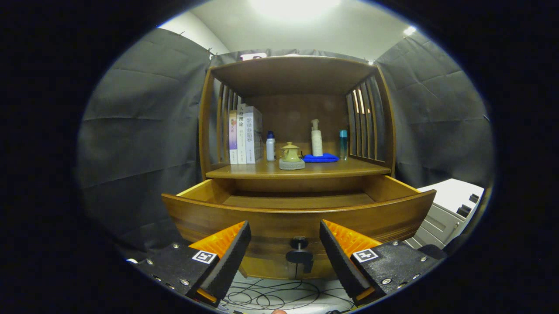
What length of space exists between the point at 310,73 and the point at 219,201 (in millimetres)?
568

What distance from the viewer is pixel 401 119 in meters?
0.830

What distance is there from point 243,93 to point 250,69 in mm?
243

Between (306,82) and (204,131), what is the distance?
0.433 meters

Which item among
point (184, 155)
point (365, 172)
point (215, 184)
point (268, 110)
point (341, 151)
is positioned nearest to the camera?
point (365, 172)

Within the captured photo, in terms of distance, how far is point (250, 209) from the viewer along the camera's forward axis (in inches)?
6.89

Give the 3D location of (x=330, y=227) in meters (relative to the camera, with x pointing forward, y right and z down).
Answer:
(0.127, 0.048, 0.076)

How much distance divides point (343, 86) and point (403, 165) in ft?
2.880

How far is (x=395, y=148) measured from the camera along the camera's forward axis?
296mm

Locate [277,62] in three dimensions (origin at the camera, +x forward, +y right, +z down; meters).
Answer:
(0.323, -0.018, -0.341)

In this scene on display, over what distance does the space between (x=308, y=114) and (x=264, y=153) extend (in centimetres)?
30.2

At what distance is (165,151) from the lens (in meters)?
0.676

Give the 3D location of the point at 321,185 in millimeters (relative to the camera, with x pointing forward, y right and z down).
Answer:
(500, 138, 93)

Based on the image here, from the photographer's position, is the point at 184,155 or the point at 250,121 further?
the point at 184,155

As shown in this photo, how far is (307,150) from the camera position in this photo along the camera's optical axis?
26.22 inches

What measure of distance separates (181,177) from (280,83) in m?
0.855

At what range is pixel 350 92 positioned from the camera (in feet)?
1.740

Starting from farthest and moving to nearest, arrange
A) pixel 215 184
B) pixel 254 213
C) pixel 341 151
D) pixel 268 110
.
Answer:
1. pixel 268 110
2. pixel 341 151
3. pixel 215 184
4. pixel 254 213

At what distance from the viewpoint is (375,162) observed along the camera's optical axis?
398 millimetres

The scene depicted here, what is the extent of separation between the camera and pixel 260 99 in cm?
64.3

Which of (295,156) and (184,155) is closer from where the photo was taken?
(295,156)

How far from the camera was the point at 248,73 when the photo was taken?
37.8 centimetres

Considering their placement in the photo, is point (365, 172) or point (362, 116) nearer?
point (365, 172)
